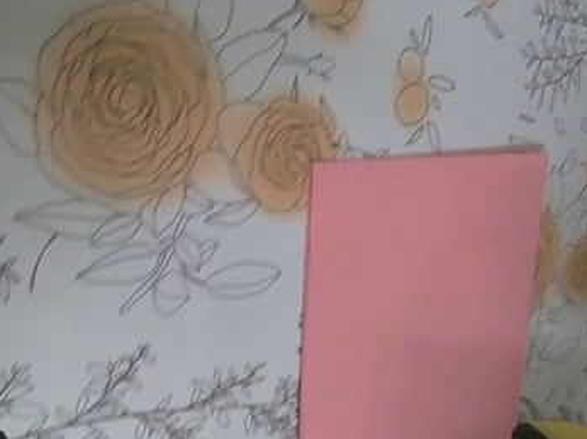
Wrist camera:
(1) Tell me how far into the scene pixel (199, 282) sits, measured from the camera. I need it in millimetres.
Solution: Pixel (199, 282) lies at roughly 147 millimeters from the camera.
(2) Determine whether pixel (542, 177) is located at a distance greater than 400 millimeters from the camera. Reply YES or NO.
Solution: NO
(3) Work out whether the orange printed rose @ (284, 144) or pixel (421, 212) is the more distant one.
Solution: Seen from the camera, of the orange printed rose @ (284, 144) and pixel (421, 212) the further one is pixel (421, 212).
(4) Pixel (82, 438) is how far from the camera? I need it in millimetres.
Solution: The z-distance from the camera to pixel (82, 438) is 135 millimeters.
